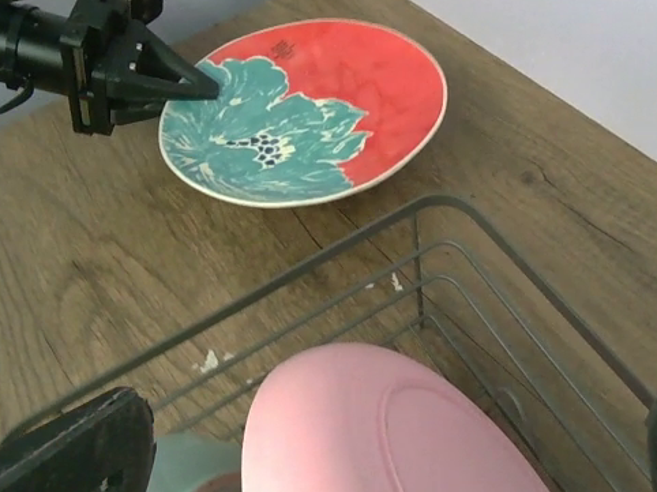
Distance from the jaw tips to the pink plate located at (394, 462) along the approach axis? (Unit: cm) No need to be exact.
6 cm
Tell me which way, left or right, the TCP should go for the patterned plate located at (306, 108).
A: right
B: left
B: left
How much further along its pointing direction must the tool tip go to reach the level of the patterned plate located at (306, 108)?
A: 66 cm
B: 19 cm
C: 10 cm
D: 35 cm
D: 35 cm
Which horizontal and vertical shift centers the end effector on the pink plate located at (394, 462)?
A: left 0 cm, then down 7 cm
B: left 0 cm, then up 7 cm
A: left 0 cm, then down 7 cm
